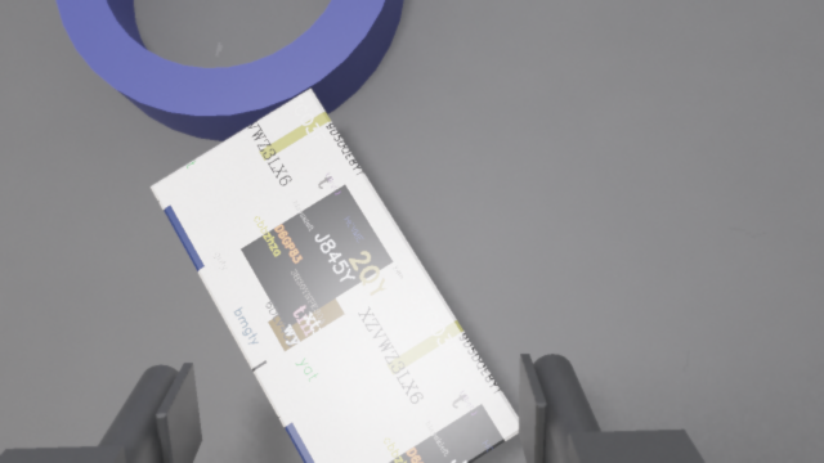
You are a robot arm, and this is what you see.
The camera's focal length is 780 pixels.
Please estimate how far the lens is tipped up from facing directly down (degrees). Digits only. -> 12
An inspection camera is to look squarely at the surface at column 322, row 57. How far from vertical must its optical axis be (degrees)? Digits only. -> 0
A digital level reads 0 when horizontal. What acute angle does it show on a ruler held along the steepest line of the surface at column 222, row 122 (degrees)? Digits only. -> 90
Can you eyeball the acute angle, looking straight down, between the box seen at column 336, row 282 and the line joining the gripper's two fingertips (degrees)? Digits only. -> 60
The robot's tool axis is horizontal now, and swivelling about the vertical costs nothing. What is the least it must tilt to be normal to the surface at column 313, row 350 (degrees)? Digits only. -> 90
